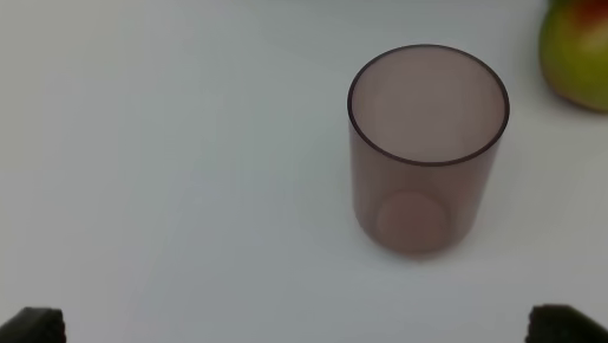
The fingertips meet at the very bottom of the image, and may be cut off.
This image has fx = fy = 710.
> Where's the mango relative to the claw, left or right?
Right
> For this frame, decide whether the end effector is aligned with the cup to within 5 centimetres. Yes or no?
No
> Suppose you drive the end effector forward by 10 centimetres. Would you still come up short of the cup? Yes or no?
Yes
